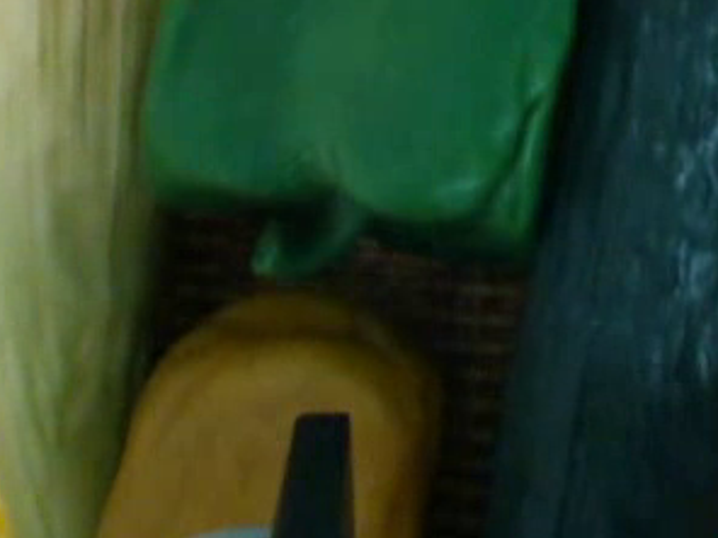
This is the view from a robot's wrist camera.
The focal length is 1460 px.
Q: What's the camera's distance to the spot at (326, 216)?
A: 0.220 meters
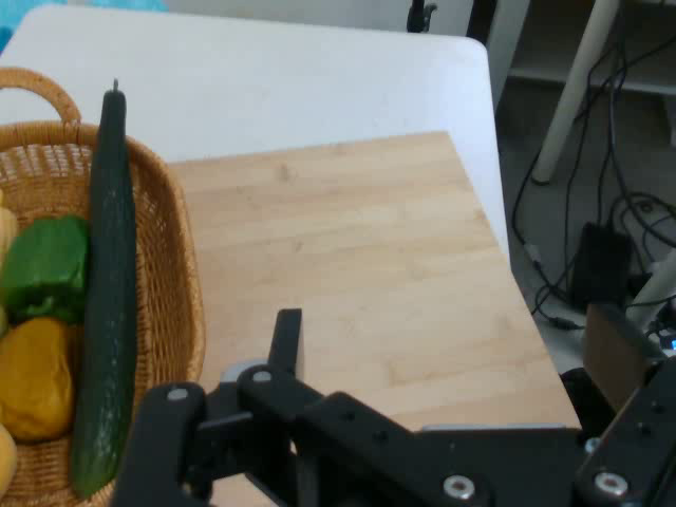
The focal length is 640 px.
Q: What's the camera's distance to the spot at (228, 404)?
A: 0.138 meters
